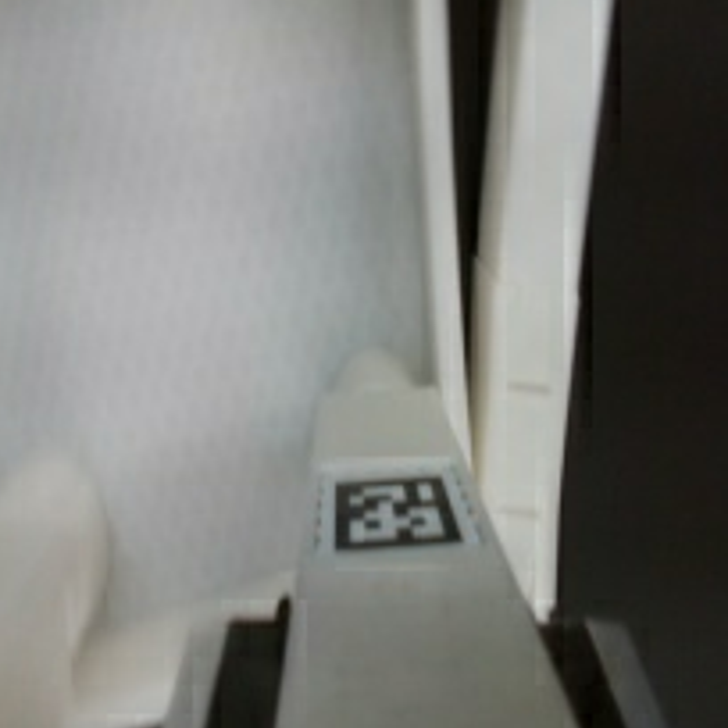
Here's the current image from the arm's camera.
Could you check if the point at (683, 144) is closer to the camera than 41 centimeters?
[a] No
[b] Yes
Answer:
b
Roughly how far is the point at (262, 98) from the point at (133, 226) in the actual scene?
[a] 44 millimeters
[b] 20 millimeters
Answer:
a
